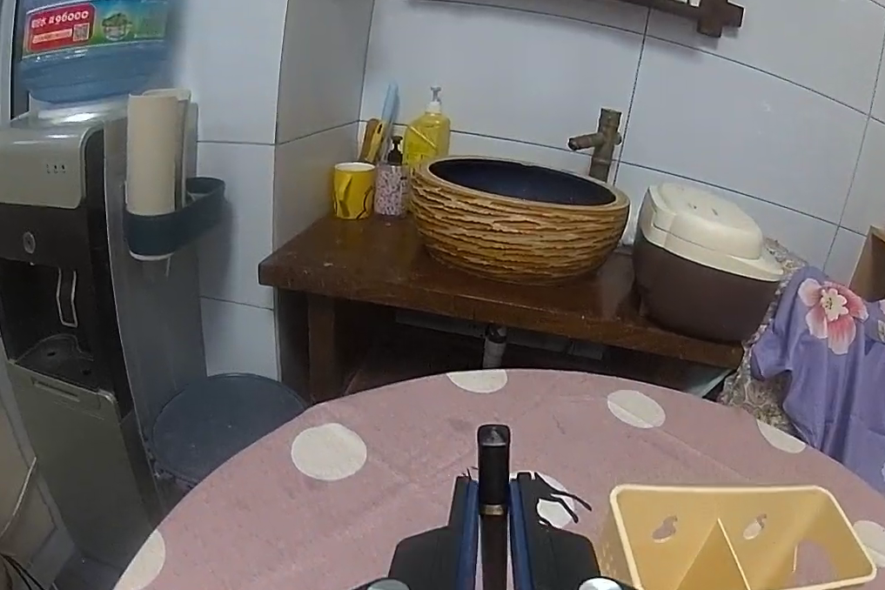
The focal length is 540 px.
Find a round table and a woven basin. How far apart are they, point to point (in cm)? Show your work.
Round table: pixel (354, 467), depth ≈ 44.7 cm
Woven basin: pixel (519, 228), depth ≈ 77.2 cm
Difference across the image ≈ 32.6 cm
Depth difference = 77.2 - 44.7 = 32.5 cm
Distance = √(difference across the image² + depth difference²) = √(32.6² + 32.5²) = 46.0 cm
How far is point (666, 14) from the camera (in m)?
0.940
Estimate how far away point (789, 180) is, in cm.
108.3
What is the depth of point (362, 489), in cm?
42.7
